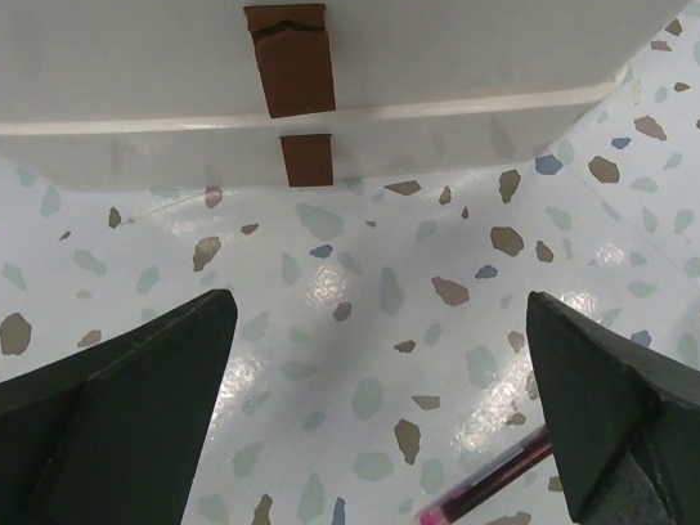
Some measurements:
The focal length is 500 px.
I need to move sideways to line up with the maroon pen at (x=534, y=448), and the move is 6.9 cm to the right.
